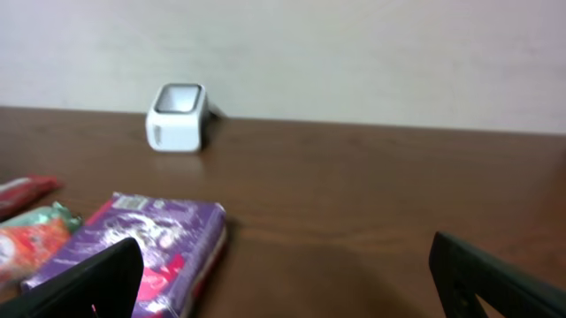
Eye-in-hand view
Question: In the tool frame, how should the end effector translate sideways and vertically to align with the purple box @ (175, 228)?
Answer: 0.094 m left and 0.092 m down.

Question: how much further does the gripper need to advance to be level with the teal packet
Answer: 0.175 m.

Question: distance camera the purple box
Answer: 0.255 m.

